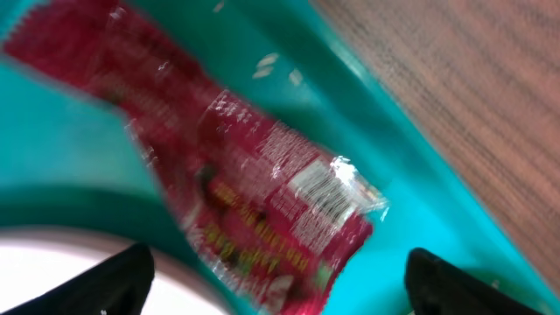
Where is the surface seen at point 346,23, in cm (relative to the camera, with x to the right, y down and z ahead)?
(2.4, -4.9, 10.4)

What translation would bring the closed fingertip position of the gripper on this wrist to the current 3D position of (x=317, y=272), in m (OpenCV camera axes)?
(0.017, 0.016, 0.027)

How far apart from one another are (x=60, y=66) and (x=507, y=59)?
16.8cm

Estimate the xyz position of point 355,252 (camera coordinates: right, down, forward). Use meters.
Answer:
(0.034, 0.043, 0.130)

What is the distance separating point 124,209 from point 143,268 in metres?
0.04

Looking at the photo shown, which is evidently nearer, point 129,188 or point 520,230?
point 129,188

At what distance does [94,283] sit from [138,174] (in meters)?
0.06

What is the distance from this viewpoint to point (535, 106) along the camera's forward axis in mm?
125

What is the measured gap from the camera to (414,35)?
108mm

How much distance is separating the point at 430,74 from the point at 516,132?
5.4 centimetres

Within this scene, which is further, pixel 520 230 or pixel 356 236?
pixel 520 230

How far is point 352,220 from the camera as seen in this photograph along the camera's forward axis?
0.412 ft

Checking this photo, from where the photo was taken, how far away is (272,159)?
112 millimetres

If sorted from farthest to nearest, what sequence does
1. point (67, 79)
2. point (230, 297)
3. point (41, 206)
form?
point (230, 297) → point (41, 206) → point (67, 79)

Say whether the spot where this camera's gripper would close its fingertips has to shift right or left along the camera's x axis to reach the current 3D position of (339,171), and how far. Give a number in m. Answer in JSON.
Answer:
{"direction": "right", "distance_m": 0.026}

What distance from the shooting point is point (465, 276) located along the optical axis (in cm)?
7.1

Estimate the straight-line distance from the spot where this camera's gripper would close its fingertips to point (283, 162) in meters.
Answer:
0.04

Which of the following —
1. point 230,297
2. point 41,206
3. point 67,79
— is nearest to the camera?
point 67,79

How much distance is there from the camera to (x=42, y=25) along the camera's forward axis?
0.09 metres

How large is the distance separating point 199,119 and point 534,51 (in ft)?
0.45

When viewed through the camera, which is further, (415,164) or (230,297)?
(230,297)

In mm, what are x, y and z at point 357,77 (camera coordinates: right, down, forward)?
(27, -28, 99)

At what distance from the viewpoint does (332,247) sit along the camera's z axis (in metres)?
0.12

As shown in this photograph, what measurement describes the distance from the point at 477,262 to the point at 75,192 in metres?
0.20

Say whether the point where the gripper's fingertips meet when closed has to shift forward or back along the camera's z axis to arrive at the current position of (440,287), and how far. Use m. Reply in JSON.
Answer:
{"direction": "back", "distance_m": 0.019}

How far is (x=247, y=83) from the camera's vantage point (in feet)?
0.35

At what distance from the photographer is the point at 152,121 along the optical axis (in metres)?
0.10
